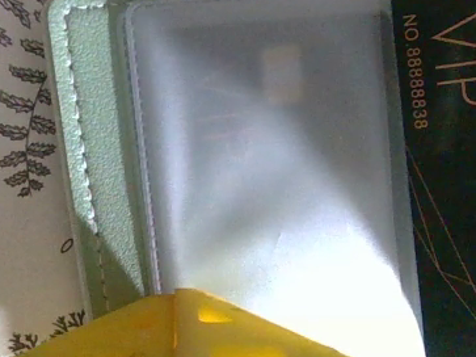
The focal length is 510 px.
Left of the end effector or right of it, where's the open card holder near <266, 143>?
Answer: right
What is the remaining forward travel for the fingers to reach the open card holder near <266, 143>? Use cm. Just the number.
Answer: 2
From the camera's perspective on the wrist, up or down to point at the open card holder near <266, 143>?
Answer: up
